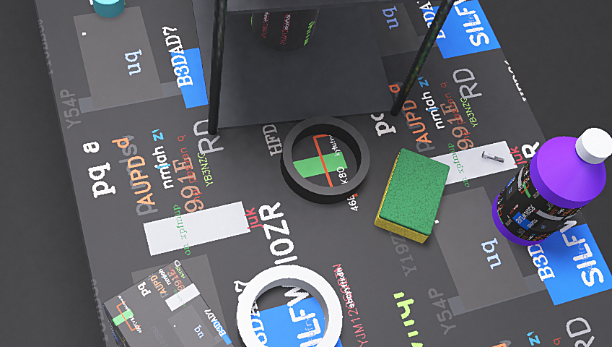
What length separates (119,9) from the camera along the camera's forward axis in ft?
2.842

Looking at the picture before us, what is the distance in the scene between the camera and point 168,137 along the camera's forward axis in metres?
0.815

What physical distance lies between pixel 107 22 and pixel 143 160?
0.183 meters

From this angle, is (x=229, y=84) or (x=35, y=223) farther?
(x=35, y=223)

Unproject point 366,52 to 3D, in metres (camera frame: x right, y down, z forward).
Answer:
(0.072, -0.144, 0.895)

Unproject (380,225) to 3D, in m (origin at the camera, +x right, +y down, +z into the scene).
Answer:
(0.079, 0.055, 0.797)

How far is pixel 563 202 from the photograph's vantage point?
2.357 ft

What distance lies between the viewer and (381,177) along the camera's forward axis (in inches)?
32.72

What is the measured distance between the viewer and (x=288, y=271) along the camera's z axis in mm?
743

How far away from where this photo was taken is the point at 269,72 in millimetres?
864

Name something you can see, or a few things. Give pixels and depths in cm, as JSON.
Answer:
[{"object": "sponge", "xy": [412, 196], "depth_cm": 79.5}]

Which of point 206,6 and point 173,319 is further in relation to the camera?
point 206,6

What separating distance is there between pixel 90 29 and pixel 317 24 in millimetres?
264

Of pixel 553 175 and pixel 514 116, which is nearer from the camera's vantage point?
pixel 553 175

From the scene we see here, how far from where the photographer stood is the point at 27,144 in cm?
148.5

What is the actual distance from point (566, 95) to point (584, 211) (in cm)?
28.9

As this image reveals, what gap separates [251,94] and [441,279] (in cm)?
29.0

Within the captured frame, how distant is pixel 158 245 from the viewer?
0.761 meters
